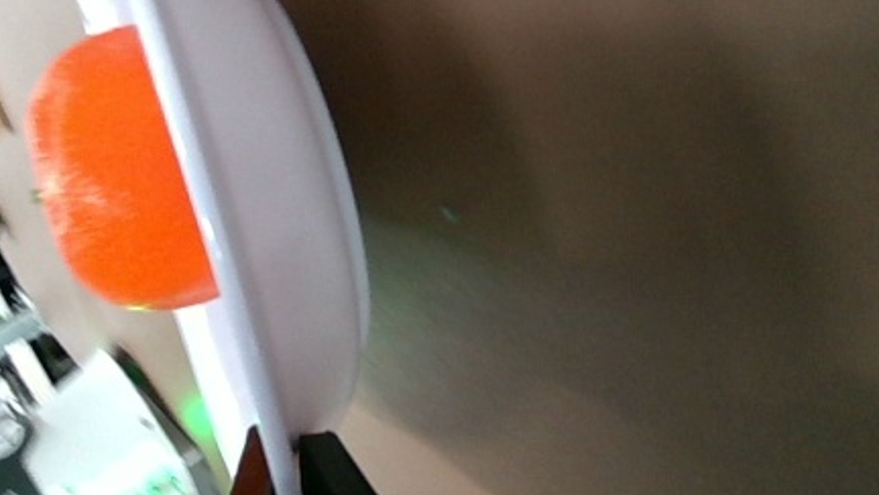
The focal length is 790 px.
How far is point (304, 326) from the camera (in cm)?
13.4
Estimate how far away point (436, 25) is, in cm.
16.8
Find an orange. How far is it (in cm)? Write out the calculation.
Pixel: (119, 210)
Opposite edges: (69, 50), (149, 308)
Size in the image = sqrt((149 - 69)**2 + (308 - 50)**2) = 270 px
Real size ~ 5.7 cm
Distance from the camera = focal length * real size / size in the image = 790 * 5.7 / 270 = 16.7 cm
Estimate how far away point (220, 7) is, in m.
0.13
